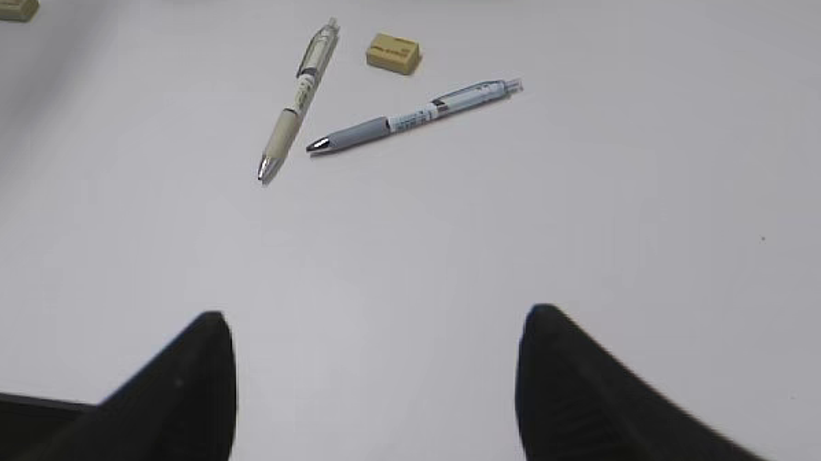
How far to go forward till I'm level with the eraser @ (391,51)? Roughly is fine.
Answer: 36 centimetres
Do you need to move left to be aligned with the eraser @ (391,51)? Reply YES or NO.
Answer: NO
